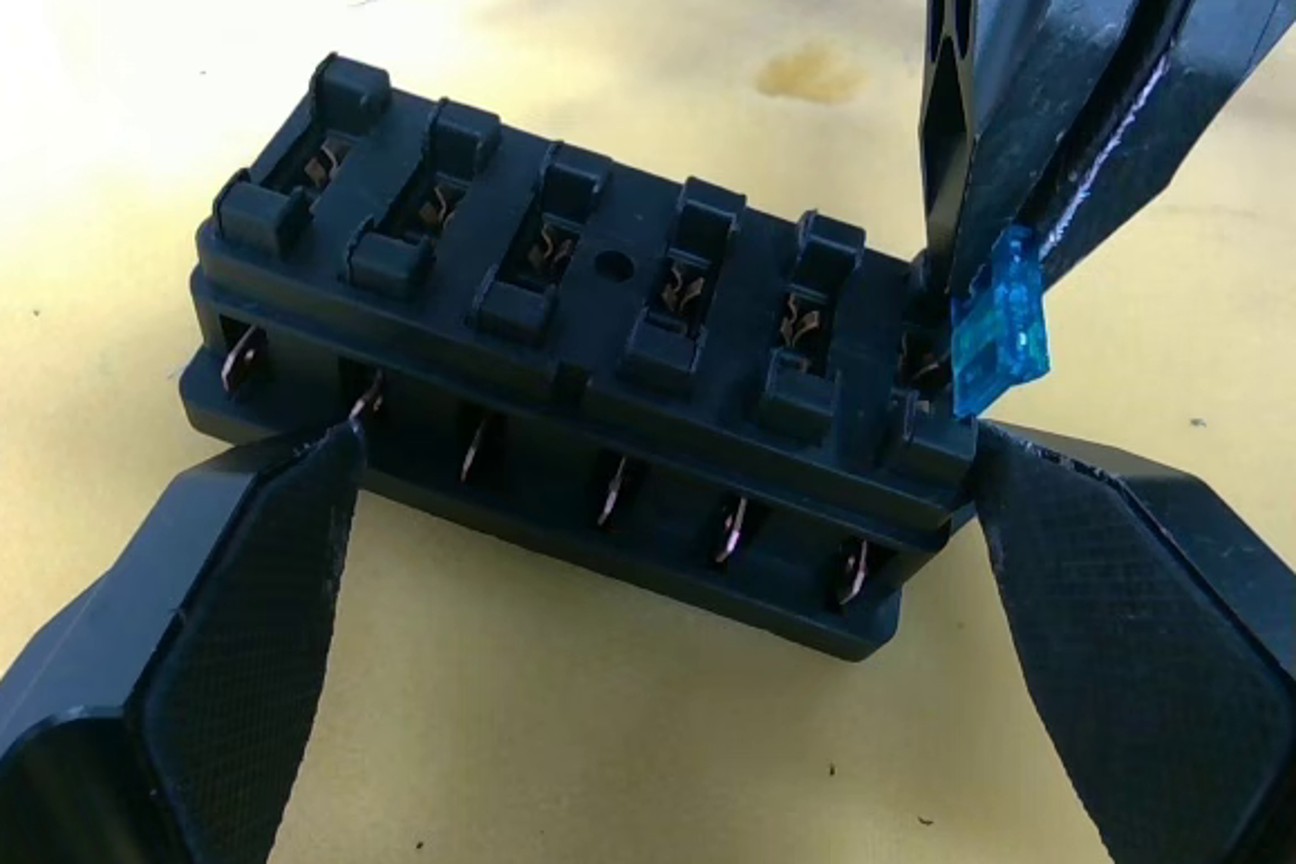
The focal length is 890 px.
Suppose I mirror this picture across its horizontal axis. Would the blue fuse then appear on the right or left?
Answer: right
Pulling the blue fuse toward the side edge of the photo it's farthest from: left or right?
Answer: left
